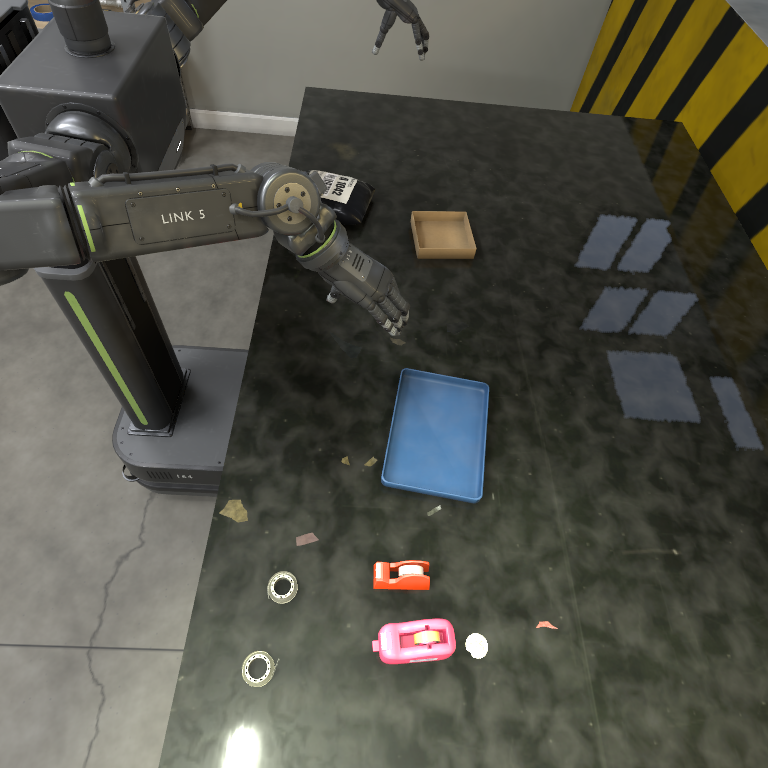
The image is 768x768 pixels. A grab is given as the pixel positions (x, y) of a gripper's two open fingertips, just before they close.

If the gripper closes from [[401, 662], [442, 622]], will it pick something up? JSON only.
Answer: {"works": false, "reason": "too_narrow"}

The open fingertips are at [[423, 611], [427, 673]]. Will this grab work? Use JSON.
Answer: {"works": true}

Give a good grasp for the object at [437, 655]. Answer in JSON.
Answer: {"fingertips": [[414, 615], [418, 670]]}

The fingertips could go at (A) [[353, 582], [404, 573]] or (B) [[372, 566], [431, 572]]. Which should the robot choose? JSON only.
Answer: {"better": "B", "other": "finger_hits_object"}

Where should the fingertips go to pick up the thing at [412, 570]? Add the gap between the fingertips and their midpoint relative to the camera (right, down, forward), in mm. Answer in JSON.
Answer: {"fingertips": [[403, 557], [403, 592]], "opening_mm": 50, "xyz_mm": [29, 284, 767]}

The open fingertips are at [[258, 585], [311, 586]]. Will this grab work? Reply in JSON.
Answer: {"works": true}

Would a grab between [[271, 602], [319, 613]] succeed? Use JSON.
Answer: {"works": false, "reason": "slips"}

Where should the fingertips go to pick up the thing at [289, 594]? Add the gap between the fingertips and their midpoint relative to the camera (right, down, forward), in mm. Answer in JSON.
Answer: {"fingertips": [[264, 586], [303, 591]], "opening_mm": 57, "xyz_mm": [-148, 302, 759]}

